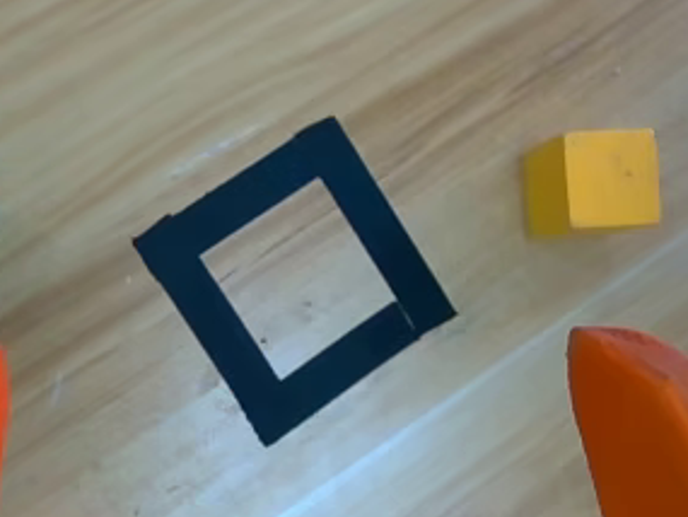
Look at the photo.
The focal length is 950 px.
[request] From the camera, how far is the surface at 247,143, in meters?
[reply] 0.404
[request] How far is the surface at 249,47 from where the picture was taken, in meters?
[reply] 0.408
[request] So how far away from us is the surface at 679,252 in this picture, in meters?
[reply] 0.450
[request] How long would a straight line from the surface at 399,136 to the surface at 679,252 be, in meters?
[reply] 0.140
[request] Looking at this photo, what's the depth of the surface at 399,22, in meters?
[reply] 0.426
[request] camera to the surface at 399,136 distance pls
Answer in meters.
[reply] 0.421
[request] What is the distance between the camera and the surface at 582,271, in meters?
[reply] 0.437
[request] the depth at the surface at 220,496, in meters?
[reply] 0.387
